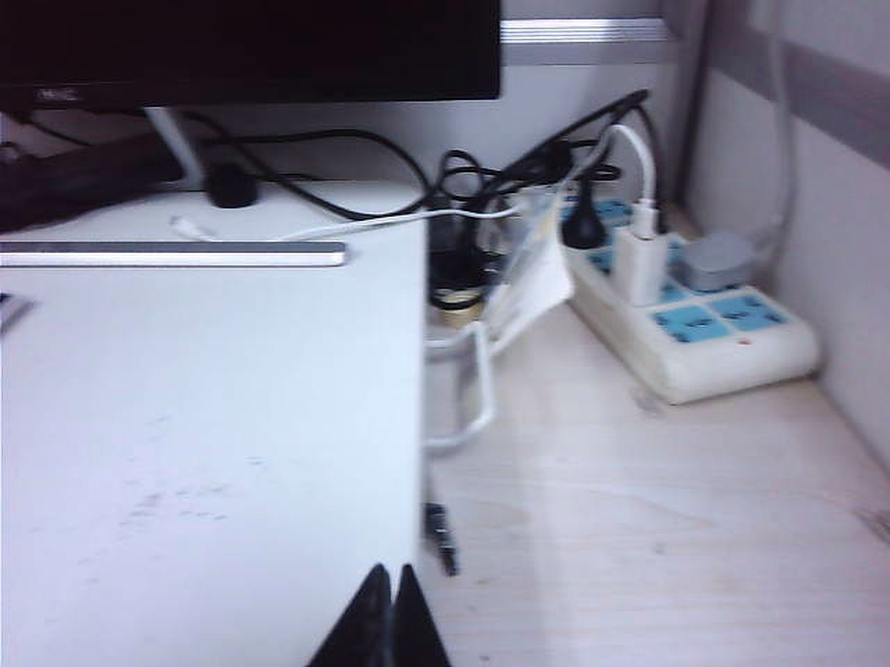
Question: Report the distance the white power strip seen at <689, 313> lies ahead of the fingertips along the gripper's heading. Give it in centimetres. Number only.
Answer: 27.6

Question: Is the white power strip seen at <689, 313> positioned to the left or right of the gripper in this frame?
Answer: right

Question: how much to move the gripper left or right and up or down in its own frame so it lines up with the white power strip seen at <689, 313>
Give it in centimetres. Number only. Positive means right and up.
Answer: 14.7, -11.1

